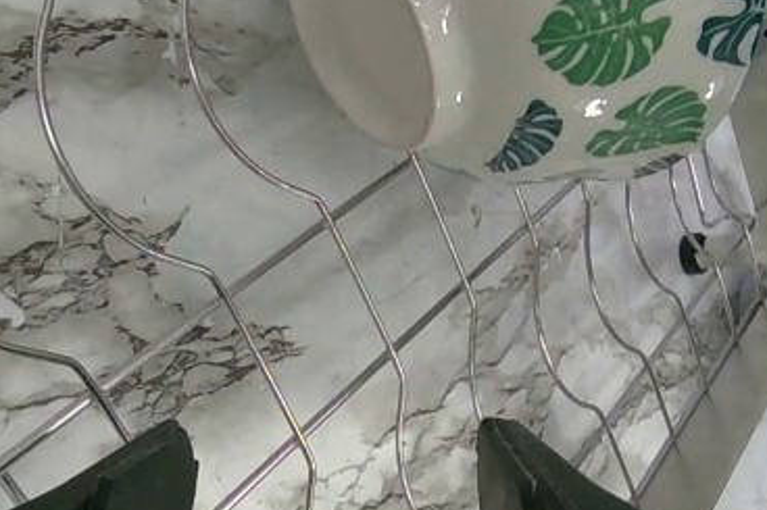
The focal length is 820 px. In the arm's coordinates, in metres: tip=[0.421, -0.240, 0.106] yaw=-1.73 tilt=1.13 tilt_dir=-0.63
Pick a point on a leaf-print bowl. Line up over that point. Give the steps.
Leaf-print bowl: pixel (528, 1)
Where the gripper would land: (106, 425)
Offset right in the image ~ 0.021 m
Offset up in the image ~ 0.078 m
Image right, in the arm's axes = (cos(yaw), sin(yaw)) = (cos(-1.73), sin(-1.73)) = (-0.159, -0.987)
Image up, in the arm's axes = (-sin(yaw), cos(yaw)) = (0.987, -0.159)
Move = offset right * image right + offset up * image up = 0.021 * (-0.159, -0.987) + 0.078 * (0.987, -0.159) = (0.074, -0.033) m
Goal = tip + move = (0.421, -0.240) + (0.074, -0.033) = (0.495, -0.273) m
Distance to move = sqrt(0.074**2 + (-0.033)**2) = 0.081 m
Lined up to begin with (within 0.02 m)? 0.081 >= 0.02, so no
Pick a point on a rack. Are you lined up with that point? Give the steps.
Rack: pixel (557, 313)
Where the gripper would land: (106, 425)
Offset right in the image ~ 0.209 m
Offset up in the image ~ 0.042 m
Image right, in the arm's axes = (cos(yaw), sin(yaw)) = (cos(-1.73), sin(-1.73)) = (-0.159, -0.987)
Image up, in the arm's axes = (-sin(yaw), cos(yaw)) = (0.987, -0.159)
Move = offset right * image right + offset up * image up = 0.209 * (-0.159, -0.987) + 0.042 * (0.987, -0.159) = (0.008, -0.213) m
Goal = tip + move = (0.421, -0.240) + (0.008, -0.213) = (0.429, -0.453) m
Distance to move = sqrt(0.008**2 + (-0.213)**2) = 0.213 m
Lined up (within 0.02 m)? 0.213 >= 0.02, so no
